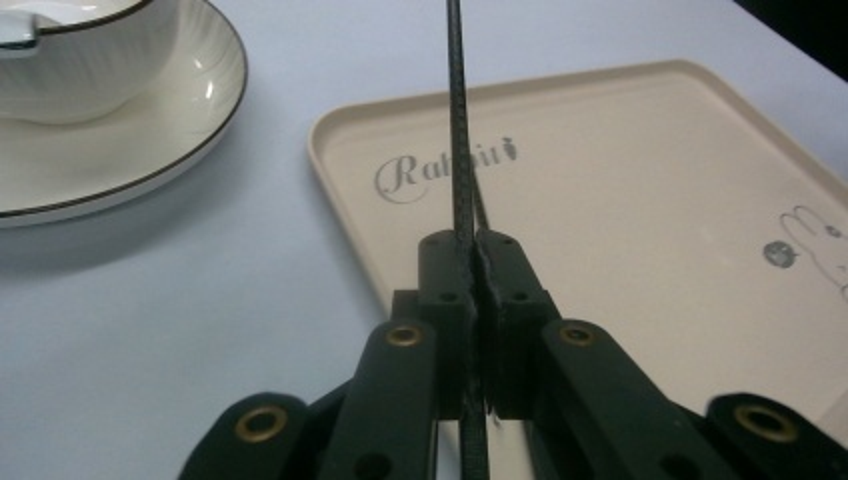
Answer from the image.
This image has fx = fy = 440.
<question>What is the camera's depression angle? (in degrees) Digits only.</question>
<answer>54</answer>
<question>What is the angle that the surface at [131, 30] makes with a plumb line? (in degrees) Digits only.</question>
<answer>3</answer>
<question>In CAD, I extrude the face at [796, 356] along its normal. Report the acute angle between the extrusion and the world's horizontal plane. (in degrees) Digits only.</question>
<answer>90</answer>
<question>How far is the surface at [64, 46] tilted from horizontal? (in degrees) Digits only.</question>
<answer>83</answer>
